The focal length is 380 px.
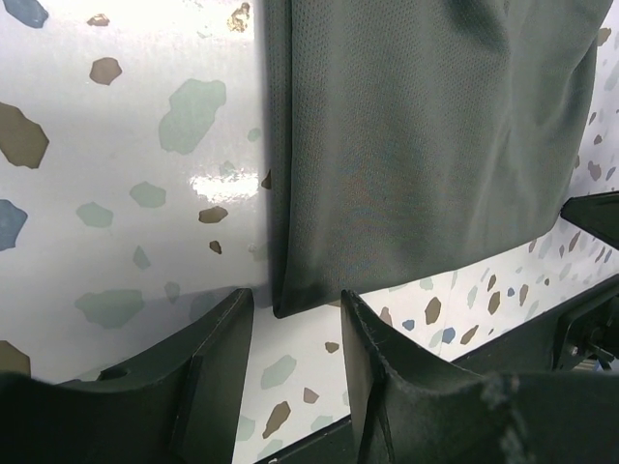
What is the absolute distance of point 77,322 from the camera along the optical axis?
0.119 m

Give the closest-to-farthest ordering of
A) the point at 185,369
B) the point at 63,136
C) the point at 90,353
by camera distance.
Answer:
1. the point at 185,369
2. the point at 63,136
3. the point at 90,353

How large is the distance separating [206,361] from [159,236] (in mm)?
58

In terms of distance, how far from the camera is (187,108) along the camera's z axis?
118mm

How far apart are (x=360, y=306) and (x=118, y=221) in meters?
0.081

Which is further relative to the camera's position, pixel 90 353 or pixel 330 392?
pixel 330 392

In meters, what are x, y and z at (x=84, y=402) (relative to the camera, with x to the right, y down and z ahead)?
(-0.026, 0.019, 0.043)

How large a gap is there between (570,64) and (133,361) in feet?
0.842

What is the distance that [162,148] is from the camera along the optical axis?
11.7cm

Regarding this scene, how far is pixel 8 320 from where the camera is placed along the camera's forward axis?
0.356ft

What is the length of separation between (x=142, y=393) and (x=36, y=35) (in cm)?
9.5

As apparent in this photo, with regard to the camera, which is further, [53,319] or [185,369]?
[53,319]

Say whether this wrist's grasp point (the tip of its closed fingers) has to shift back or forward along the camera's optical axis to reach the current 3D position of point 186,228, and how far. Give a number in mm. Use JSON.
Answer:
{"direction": "back", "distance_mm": 19}

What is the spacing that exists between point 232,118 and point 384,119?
6.5cm

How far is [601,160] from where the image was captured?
299 mm

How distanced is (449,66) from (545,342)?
0.293 metres

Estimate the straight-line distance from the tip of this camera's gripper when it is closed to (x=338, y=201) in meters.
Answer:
0.043

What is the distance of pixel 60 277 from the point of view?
0.113 m

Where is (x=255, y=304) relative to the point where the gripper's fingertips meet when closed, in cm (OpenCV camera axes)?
(-1.7, 0.4, 0.8)

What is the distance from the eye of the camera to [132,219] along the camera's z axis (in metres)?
0.119

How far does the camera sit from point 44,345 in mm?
116

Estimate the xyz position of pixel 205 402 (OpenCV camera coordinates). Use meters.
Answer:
(-0.024, 0.037, 0.082)

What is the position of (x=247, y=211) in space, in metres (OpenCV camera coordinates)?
(-0.025, -0.009, 0.140)

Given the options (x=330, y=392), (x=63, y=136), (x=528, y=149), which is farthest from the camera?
(x=528, y=149)

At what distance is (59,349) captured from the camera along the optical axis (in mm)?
119

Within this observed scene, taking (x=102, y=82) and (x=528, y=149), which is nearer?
(x=102, y=82)

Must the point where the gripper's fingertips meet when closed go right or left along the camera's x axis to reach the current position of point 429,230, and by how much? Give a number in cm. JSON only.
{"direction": "right", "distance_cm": 6.6}
